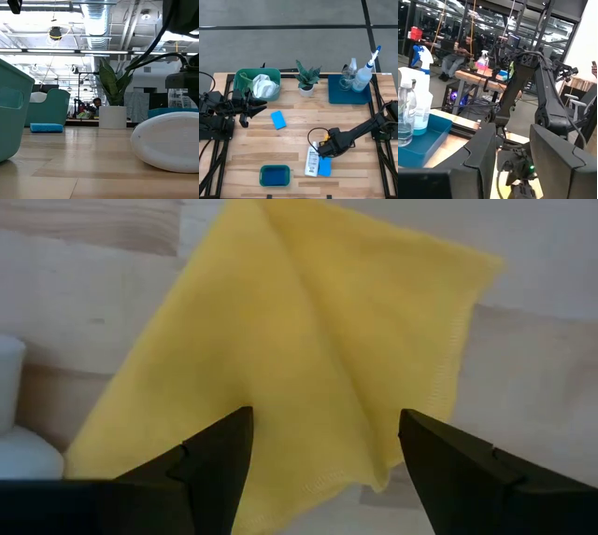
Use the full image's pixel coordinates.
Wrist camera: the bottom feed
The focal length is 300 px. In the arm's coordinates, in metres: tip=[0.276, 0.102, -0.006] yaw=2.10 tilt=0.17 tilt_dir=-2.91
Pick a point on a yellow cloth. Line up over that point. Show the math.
Yellow cloth: pixel (299, 348)
Spot straight below the gripper: (326, 416)
Error right in the picture ≈ -0.011 m
Error up in the picture ≈ 0.025 m
Picture right, in the arm's axes = (cos(yaw), sin(yaw)) = (cos(2.10), sin(2.10)) = (-0.505, 0.863)
Picture up, in the arm's axes = (-sin(yaw), cos(yaw)) = (-0.863, -0.505)
Move = error right × picture right + error up × picture up = -0.011 × (-0.505, 0.863) + 0.025 × (-0.863, -0.505) = (-0.016, -0.022) m
New position = tip + move = (0.276, 0.102) + (-0.016, -0.022) = (0.260, 0.080) m
Length of the move = √((-0.016)² + (-0.022)²) = 0.027 m
Lined up already (within 0.02 m)? 0.027 ≥ 0.02, so no
